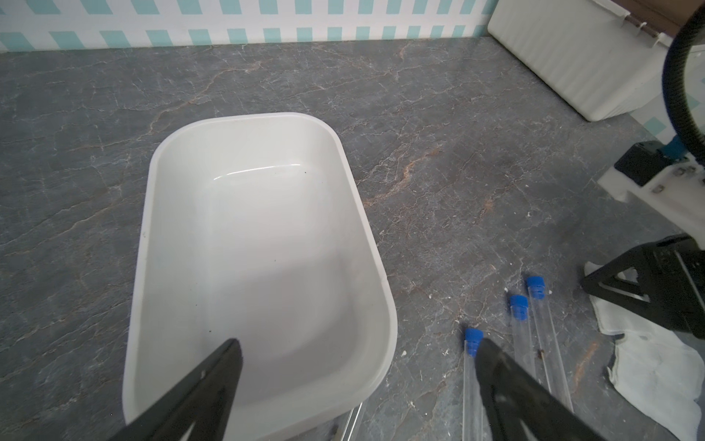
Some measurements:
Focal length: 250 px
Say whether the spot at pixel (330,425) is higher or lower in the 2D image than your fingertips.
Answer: In the 2D image, the spot at pixel (330,425) appears lower than the fingertips.
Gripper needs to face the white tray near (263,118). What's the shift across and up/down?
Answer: Correction is 91 millimeters left and 57 millimeters up.
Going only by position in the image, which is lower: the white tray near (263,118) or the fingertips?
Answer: In the image, the fingertips appear lower than the white tray near (263,118).
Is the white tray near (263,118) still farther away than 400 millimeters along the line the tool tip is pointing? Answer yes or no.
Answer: No
